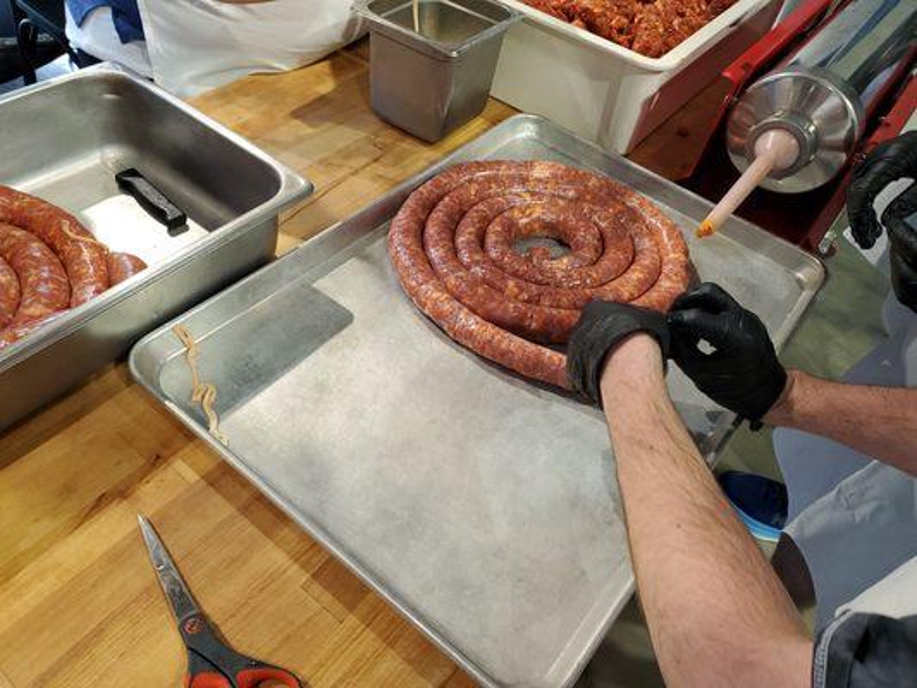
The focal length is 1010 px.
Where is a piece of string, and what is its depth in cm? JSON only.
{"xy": [198, 386], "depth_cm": 93.7}
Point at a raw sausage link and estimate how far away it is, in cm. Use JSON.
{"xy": [530, 286], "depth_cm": 106.2}
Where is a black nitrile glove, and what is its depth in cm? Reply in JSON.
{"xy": [730, 355], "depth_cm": 88.1}
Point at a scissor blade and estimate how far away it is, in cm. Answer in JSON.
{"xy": [167, 573], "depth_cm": 79.6}
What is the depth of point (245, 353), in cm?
98.5
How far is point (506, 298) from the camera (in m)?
1.044
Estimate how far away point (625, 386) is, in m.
0.829
